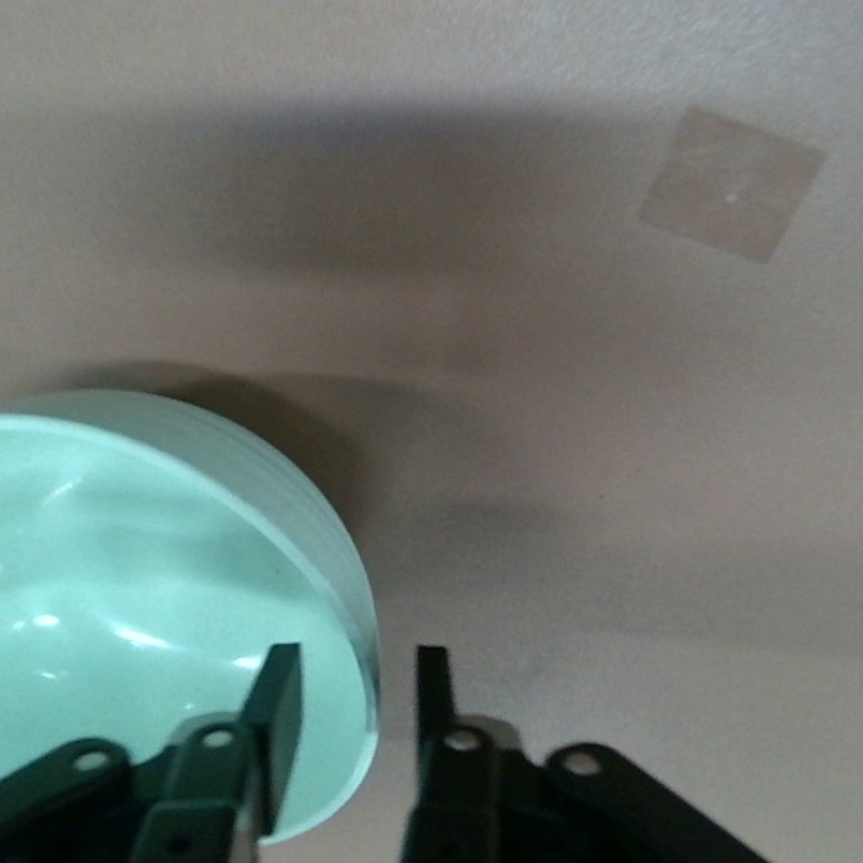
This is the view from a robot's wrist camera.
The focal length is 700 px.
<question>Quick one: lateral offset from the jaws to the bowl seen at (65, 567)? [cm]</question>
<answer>8.9 centimetres left or so.</answer>
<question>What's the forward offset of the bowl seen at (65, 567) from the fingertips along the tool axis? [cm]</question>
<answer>Estimated 4.2 centimetres.</answer>
